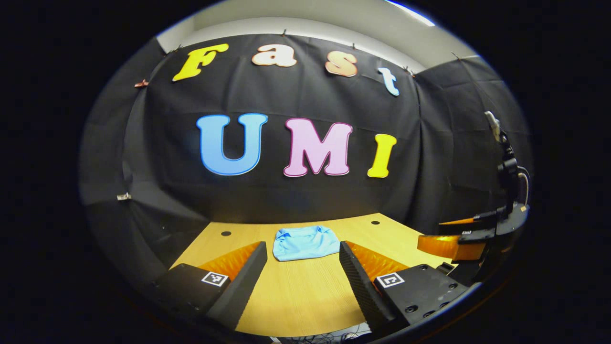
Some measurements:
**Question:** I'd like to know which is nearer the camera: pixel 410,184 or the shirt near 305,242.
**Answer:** the shirt near 305,242

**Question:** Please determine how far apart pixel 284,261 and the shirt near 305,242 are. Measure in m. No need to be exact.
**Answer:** 0.16 metres

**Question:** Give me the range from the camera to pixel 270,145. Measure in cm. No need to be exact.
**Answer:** 65 centimetres

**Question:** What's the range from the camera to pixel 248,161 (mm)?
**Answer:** 633 millimetres

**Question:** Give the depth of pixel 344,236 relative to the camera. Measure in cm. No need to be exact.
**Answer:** 68 centimetres

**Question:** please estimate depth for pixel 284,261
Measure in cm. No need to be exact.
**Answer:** 47 centimetres

